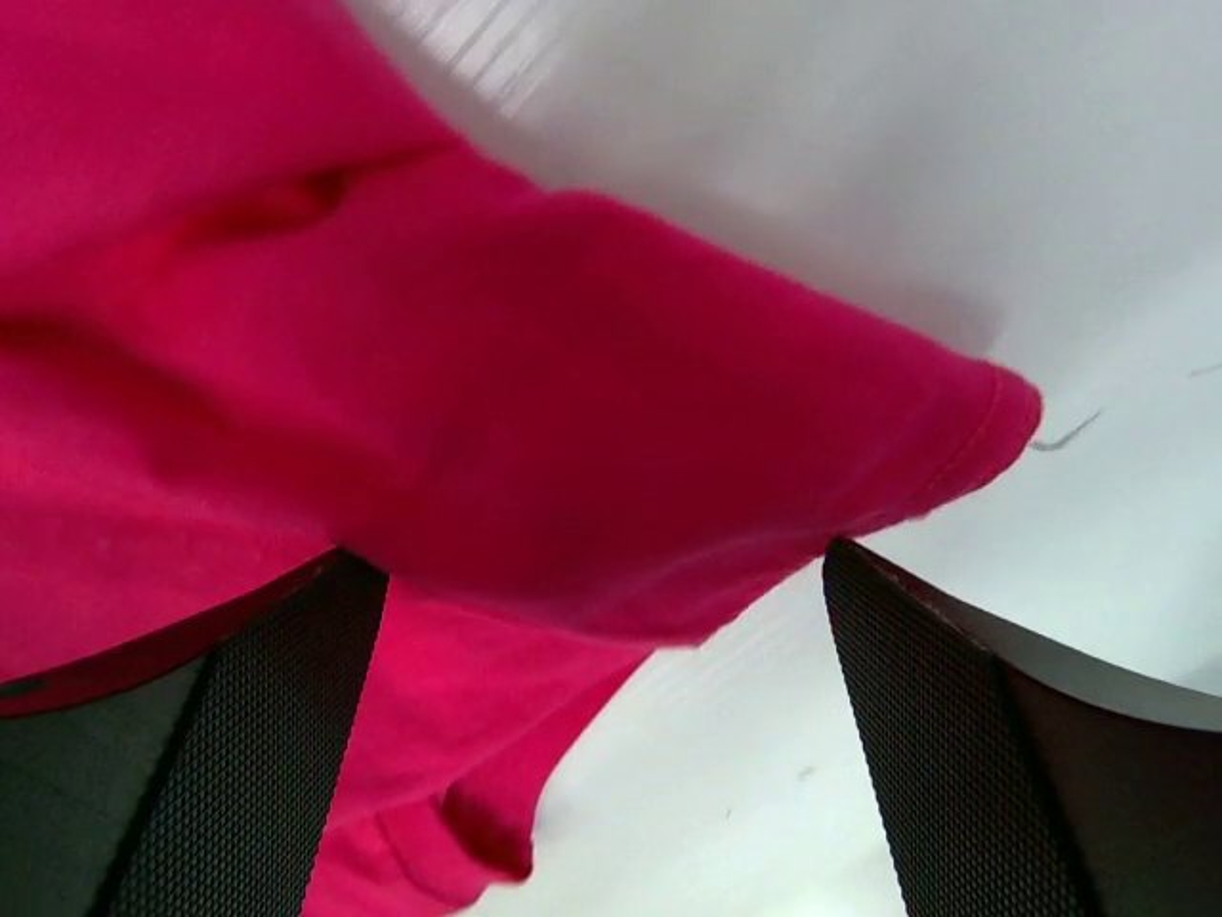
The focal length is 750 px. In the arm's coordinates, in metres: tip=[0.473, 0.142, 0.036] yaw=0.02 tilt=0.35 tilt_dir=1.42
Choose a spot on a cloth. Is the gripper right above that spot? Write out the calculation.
Cloth: pixel (298, 329)
Going straight down, the gripper lands at: (599, 548)
Error right in the picture ≈ -0.051 m
Error up in the picture ≈ 0.046 m
Picture right, in the arm's axes = (cos(yaw), sin(yaw)) = (cos(0.02), sin(0.02)) = (1.000, 0.020)
Picture up, in the arm's axes = (-sin(yaw), cos(yaw)) = (-0.020, 1.000)
Move = error right × picture right + error up × picture up = -0.051 × (1.000, 0.020) + 0.046 × (-0.020, 1.000) = (-0.052, 0.045) m
Target = tip + move = (0.473, 0.142) + (-0.052, 0.045) = (0.421, 0.187) m
Distance to move = √((-0.052)² + 0.045²) = 0.069 m
Lined up (within 0.02 m)? 0.069 ≥ 0.02, so no
